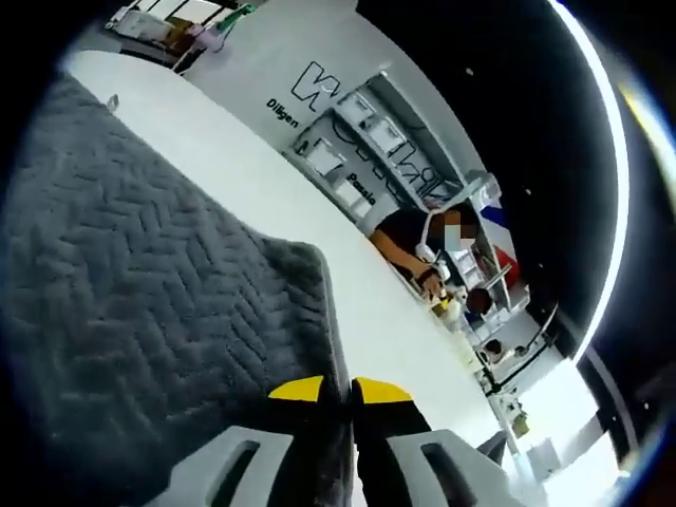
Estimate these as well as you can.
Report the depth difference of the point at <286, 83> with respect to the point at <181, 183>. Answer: How much farther the point at <286, 83> is than the point at <181, 183> from the camera: 1.58 meters.
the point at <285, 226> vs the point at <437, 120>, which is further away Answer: As for the point at <285, 226> and the point at <437, 120>, the farther away is the point at <437, 120>.
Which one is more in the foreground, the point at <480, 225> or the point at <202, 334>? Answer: Of the point at <480, 225> and the point at <202, 334>, the lower depth value goes to the point at <202, 334>.
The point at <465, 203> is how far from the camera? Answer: From where the picture was taken, the point at <465, 203> is about 2.24 meters away.
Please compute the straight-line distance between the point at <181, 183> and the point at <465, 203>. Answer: The actual distance between the point at <181, 183> and the point at <465, 203> is close to 2.74 meters.
